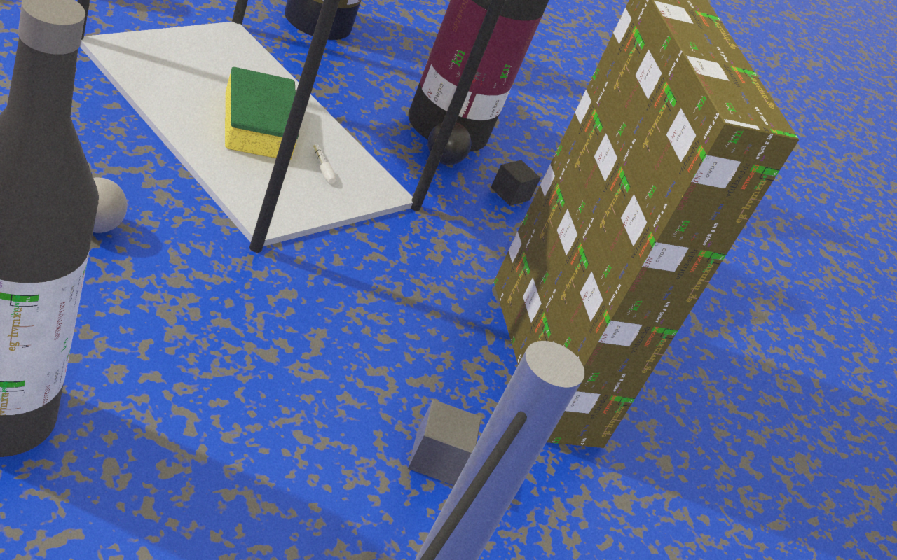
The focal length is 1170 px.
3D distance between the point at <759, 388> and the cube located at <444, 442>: 37cm
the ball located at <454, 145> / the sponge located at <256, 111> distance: 20cm
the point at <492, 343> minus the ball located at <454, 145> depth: -15cm
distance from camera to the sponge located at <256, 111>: 105cm
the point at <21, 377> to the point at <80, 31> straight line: 22cm
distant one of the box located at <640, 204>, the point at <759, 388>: the point at <759, 388>
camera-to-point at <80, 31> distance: 58cm
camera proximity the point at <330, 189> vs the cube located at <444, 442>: the cube located at <444, 442>
